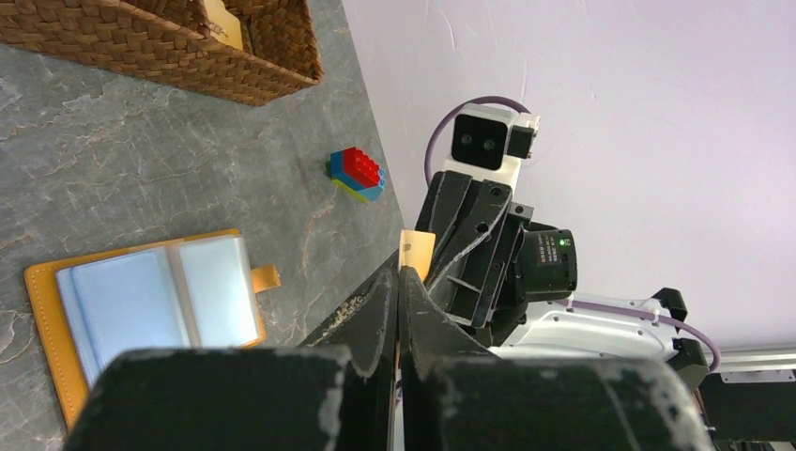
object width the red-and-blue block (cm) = 5.6
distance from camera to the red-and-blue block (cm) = 53.4
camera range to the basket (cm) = 25.0
